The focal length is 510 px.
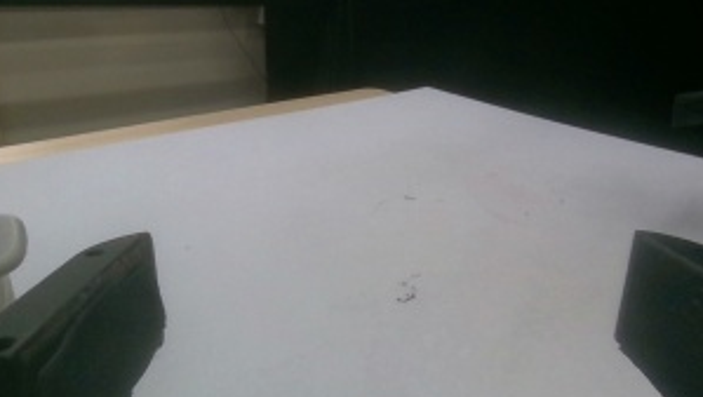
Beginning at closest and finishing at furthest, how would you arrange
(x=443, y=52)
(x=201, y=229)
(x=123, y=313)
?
(x=123, y=313) → (x=201, y=229) → (x=443, y=52)

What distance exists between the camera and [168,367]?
21.2cm

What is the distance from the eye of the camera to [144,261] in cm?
8.6

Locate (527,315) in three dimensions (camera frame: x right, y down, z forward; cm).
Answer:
(9.3, 6.2, 26.9)

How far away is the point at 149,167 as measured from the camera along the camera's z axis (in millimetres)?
399

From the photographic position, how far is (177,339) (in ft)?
0.748

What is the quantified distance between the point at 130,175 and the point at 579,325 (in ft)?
1.054

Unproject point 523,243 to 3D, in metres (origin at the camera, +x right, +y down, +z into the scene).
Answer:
(0.115, 0.030, 0.343)

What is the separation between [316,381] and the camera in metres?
0.213

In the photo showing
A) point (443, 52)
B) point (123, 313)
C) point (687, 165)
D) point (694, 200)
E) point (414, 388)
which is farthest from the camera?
point (443, 52)

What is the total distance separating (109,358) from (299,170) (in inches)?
13.93

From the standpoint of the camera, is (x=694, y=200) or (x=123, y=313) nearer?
(x=123, y=313)

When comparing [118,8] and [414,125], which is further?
[118,8]

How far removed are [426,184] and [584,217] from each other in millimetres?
122

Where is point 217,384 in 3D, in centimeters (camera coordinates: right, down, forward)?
(-5.5, 7.7, 20.6)

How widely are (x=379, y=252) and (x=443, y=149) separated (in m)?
0.218

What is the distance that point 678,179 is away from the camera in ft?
1.597

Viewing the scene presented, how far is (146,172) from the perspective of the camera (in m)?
0.392

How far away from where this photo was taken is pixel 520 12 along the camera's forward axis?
40.13 inches

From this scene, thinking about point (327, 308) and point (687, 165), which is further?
point (687, 165)

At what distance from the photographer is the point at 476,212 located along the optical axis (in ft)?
1.244

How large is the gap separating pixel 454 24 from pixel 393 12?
22.6 centimetres

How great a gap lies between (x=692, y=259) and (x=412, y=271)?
22.3 cm
